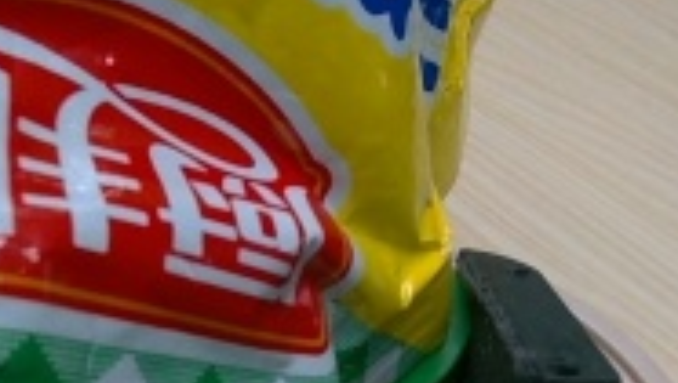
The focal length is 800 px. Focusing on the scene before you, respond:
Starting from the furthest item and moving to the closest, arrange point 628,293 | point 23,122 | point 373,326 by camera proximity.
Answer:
1. point 628,293
2. point 373,326
3. point 23,122

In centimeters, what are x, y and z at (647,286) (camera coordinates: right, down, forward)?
(10.9, 3.4, 28.2)

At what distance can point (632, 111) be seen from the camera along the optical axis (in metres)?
0.378

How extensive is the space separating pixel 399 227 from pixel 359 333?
11 mm

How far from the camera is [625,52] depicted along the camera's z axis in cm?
42.4

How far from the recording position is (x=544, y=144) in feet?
1.130

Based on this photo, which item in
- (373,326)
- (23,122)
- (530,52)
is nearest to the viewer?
(23,122)

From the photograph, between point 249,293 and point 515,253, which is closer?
point 249,293

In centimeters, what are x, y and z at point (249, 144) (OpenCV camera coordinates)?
(-0.8, -0.4, 6.8)

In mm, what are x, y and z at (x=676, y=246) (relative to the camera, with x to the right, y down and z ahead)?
(128, 21, 303)

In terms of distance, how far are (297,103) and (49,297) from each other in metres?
0.028

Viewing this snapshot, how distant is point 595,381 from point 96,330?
48 millimetres

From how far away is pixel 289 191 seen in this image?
69 mm

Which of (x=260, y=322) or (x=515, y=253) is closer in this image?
(x=260, y=322)

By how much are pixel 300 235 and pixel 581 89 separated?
1.132 ft

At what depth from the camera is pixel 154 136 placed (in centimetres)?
6.2

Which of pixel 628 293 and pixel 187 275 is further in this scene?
pixel 628 293

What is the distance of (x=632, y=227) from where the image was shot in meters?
0.308

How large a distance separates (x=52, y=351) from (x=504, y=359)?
0.046 m

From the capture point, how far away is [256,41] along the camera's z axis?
2.70 inches

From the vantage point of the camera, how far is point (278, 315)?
0.217 ft

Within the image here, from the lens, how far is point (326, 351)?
0.070 m

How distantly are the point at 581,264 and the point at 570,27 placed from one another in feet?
0.631
